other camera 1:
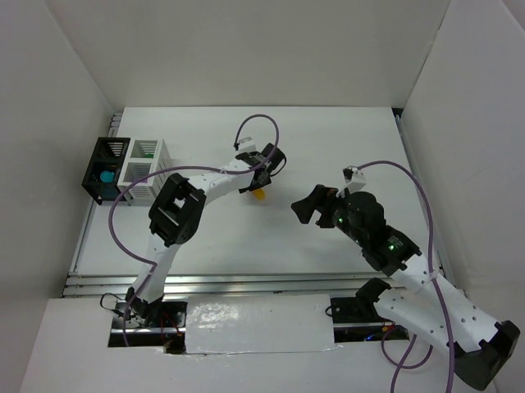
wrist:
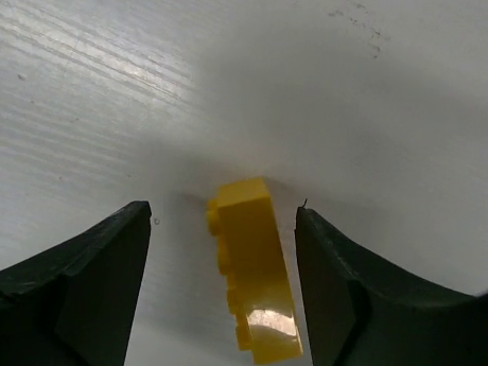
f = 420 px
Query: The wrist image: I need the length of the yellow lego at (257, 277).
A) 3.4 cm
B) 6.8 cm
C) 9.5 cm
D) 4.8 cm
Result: B
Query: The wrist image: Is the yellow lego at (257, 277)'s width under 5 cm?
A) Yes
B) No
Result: A
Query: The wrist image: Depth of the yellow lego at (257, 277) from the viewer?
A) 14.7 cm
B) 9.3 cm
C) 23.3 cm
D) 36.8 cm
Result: A
